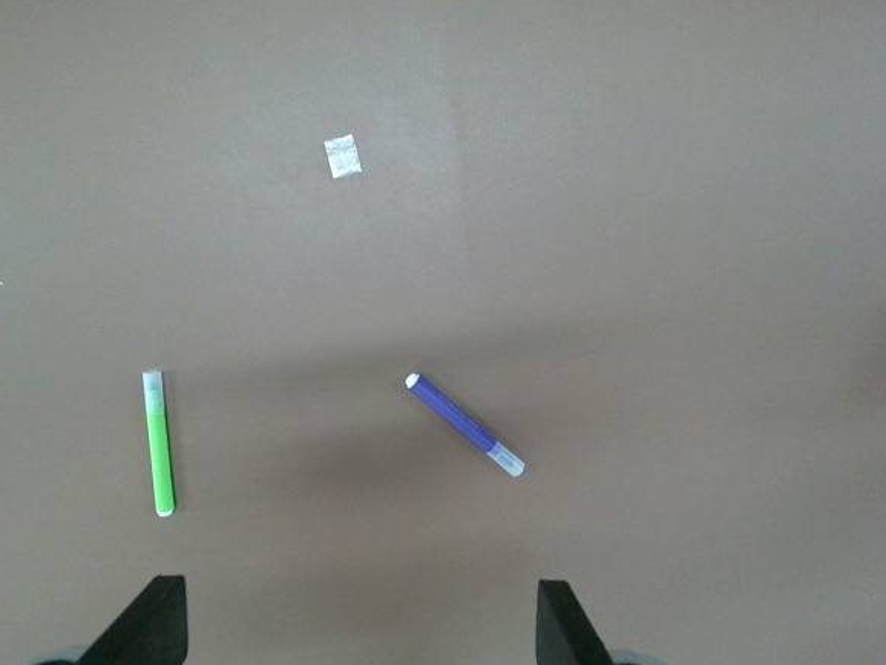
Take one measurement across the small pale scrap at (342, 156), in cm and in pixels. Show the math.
Physical span ≈ 3.0 cm
Opposite edges: (338, 138), (347, 175)
Span in the image = √((347 − 338)² + (175 − 138)²) = 38 px
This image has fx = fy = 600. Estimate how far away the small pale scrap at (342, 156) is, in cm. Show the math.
Depth = focal length × physical span ÷ span in the image = 600 × 3.0 ÷ 38 = 47.4 cm
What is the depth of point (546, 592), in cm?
13.8
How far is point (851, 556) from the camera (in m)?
0.562
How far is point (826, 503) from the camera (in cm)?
55.0
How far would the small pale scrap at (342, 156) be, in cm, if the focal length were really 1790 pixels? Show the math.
Depth = focal length × physical span ÷ span in the image = 1790 × 3.0 ÷ 38 = 141.3 cm
